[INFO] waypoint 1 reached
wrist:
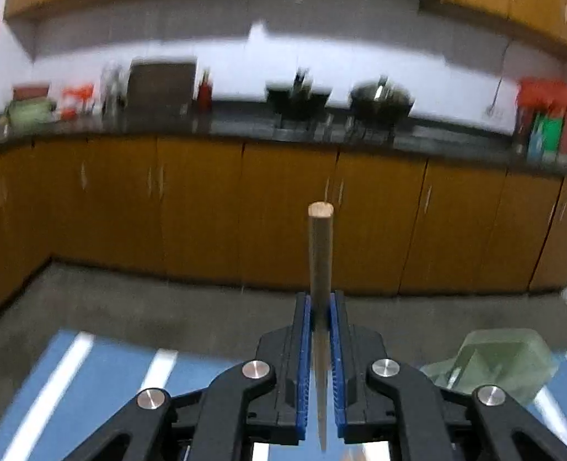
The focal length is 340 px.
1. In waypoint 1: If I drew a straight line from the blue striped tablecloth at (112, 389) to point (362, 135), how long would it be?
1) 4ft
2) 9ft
1)
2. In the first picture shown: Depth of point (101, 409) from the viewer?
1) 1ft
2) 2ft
1)
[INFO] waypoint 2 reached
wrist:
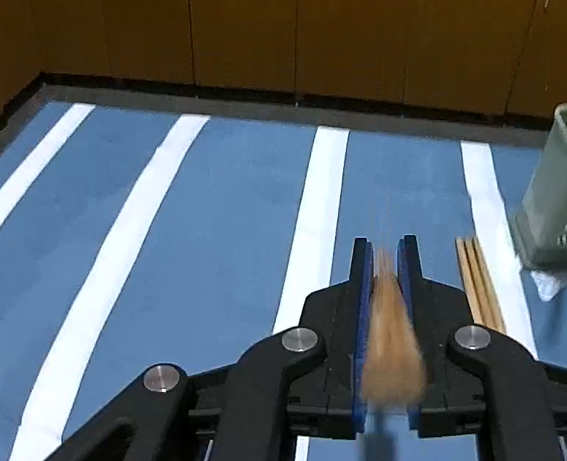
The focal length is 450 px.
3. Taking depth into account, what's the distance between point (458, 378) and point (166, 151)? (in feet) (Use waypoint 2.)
1ft
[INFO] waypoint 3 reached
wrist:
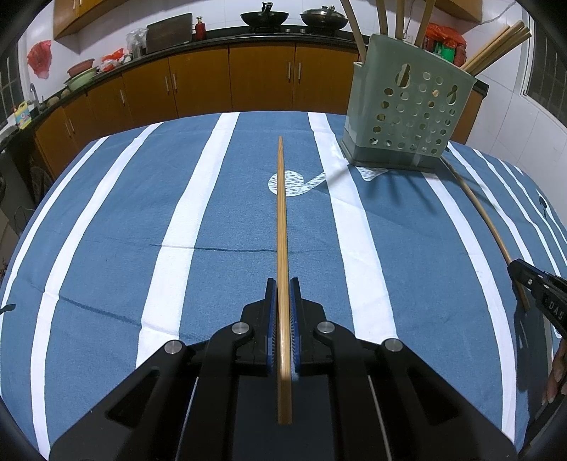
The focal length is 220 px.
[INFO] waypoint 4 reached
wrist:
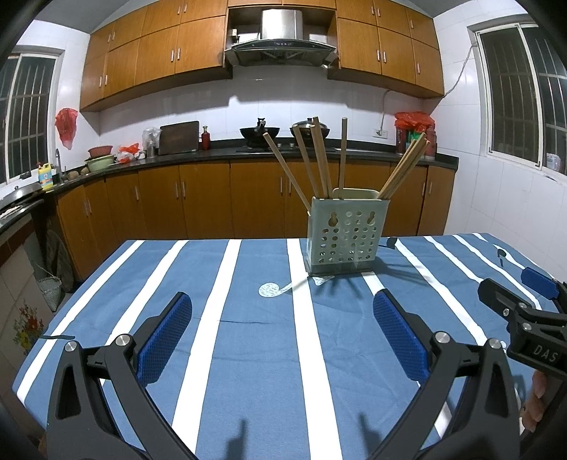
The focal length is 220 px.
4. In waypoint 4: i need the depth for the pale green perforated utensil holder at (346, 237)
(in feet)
1ft
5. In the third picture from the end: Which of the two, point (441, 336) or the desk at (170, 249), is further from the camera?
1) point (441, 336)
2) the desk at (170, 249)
2)
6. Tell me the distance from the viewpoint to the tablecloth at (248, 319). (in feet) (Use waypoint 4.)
1ft
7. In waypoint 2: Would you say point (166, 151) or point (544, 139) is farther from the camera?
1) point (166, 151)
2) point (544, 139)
2)
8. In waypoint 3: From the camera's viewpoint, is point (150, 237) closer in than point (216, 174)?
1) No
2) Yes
2)
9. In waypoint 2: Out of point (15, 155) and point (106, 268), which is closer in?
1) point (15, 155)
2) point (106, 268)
2)
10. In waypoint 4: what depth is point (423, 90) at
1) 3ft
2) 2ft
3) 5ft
3)
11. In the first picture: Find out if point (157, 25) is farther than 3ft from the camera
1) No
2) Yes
2)
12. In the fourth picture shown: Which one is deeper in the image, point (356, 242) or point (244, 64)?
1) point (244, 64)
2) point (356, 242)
1)
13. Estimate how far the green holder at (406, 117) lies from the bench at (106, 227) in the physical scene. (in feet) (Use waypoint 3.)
1ft
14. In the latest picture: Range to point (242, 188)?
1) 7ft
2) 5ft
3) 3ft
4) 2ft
2)
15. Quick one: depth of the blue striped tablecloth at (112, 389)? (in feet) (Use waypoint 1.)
1ft
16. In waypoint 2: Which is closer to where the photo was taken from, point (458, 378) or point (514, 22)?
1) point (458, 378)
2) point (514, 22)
1)
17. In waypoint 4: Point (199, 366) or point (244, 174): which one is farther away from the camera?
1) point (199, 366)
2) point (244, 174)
2)
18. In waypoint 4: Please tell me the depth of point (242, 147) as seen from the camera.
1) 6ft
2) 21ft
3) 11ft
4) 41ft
1)
